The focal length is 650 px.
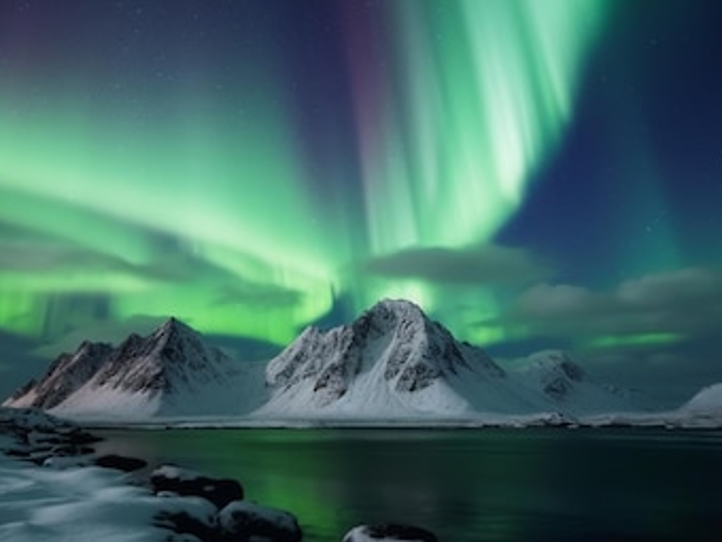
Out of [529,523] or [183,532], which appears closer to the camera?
[183,532]

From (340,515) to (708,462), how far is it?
5509 centimetres

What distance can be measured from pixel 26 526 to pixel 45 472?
45.7ft

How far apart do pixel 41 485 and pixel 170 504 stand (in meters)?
6.82

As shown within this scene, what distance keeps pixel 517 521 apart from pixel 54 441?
191 ft

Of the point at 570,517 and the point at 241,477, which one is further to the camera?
the point at 241,477

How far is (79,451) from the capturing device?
200 ft

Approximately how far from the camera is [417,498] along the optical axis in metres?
36.5

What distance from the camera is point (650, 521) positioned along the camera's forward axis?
29524 millimetres

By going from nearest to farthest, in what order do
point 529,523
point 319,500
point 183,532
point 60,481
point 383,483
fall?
point 183,532
point 60,481
point 529,523
point 319,500
point 383,483

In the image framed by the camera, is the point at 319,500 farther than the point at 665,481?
No

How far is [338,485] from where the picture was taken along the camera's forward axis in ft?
139

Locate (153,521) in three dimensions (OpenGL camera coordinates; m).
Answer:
(-5.44, -6.52, -16.69)

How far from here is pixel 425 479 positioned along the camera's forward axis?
48506mm

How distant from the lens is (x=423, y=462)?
222 ft

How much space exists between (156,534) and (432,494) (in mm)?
26754

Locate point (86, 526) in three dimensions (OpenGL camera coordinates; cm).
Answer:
(-658, -607, -1508)

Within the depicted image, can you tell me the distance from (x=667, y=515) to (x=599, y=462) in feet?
133

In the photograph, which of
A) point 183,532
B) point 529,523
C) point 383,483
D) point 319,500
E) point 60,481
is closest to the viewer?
point 183,532

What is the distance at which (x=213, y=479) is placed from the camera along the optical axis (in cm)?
2742

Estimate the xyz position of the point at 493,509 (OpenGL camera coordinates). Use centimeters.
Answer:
(623, -1153, -3312)

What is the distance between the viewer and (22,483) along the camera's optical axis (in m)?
21.8

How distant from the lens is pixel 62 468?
98.7 feet
